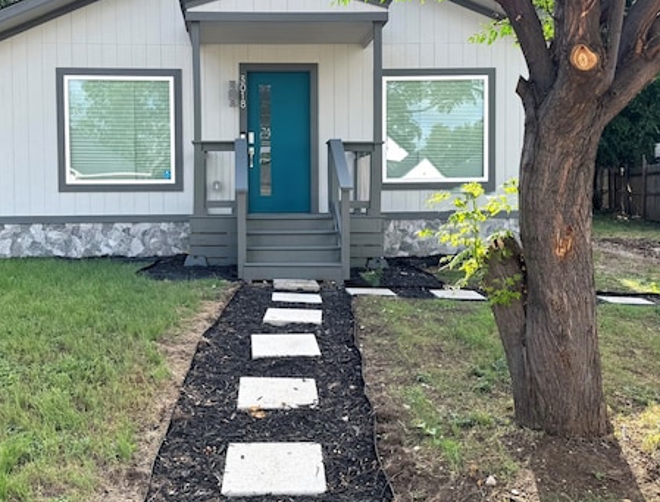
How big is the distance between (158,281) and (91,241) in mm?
2195

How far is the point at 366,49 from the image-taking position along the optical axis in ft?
25.0

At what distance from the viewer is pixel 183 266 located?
6.76 meters

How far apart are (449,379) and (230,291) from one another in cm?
258

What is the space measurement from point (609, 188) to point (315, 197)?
487 inches

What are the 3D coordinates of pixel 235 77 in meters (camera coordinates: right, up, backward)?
(-1.19, 2.20, -7.46)

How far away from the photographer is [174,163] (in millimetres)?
7510

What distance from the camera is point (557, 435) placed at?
2754mm

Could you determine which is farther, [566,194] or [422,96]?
[422,96]

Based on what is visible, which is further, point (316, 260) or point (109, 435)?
point (316, 260)

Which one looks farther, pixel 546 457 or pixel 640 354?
pixel 640 354

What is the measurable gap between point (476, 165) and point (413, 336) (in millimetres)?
4272

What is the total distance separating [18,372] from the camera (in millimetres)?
3224

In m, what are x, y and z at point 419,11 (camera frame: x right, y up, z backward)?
(1.13, 3.04, -7.62)

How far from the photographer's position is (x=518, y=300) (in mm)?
2793

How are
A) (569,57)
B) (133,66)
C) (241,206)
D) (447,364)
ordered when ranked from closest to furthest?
(569,57) < (447,364) < (241,206) < (133,66)

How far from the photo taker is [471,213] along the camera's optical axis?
109 inches

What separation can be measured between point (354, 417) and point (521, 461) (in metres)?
0.78

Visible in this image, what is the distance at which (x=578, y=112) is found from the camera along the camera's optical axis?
8.17 ft

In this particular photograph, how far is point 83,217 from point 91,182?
0.46 m

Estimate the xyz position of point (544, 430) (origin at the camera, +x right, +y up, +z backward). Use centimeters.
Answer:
(92, -78, -277)

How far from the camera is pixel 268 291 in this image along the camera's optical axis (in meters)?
5.64

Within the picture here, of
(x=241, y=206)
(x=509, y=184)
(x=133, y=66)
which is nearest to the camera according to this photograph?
(x=509, y=184)
